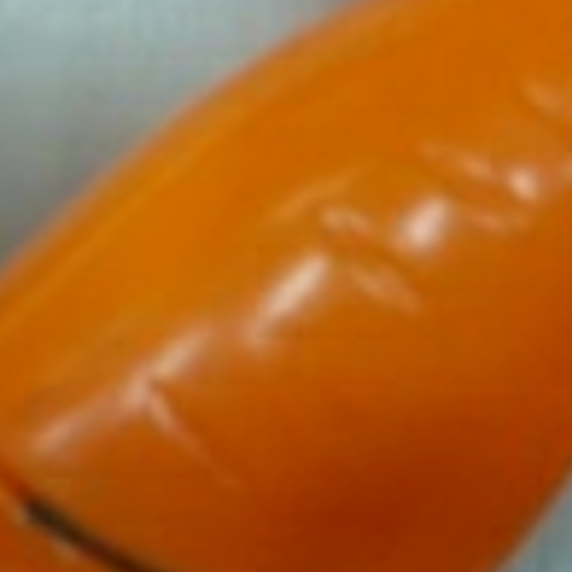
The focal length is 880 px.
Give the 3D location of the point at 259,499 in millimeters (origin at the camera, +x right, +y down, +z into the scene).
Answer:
(-1, 10, 40)

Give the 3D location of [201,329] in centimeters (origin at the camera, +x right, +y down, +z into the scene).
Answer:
(-0.4, 0.2, 4.1)

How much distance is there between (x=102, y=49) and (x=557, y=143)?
4.0 cm

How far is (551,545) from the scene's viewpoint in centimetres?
8.3

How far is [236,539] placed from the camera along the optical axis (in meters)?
0.04

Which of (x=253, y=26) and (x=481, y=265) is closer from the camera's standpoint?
(x=481, y=265)

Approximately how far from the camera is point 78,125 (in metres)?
0.07

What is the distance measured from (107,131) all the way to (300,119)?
0.03 m

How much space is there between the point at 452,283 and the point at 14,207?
0.04m

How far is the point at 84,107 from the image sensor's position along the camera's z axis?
7.1cm

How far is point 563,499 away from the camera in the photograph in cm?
8.1

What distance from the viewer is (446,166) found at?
4.2cm

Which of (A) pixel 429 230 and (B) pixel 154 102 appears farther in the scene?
(B) pixel 154 102

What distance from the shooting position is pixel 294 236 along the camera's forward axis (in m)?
0.04

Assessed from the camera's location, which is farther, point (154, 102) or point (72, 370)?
point (154, 102)

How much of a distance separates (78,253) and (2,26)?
0.03 metres

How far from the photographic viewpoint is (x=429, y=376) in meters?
0.04

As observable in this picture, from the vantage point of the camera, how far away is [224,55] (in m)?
0.07

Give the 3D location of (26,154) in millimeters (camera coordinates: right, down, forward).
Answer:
(-21, -11, 72)
